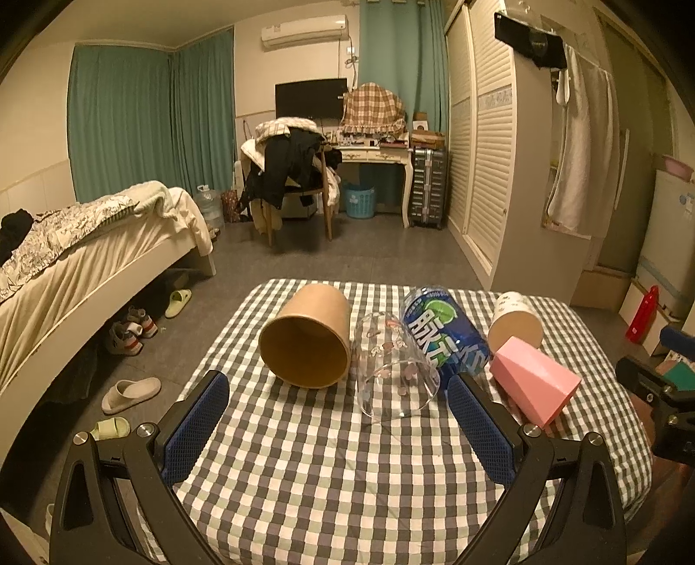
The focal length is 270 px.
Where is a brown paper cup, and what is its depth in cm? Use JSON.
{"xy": [305, 346], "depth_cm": 31.1}
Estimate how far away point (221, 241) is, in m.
2.17
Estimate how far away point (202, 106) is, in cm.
239.5
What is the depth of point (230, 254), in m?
1.90
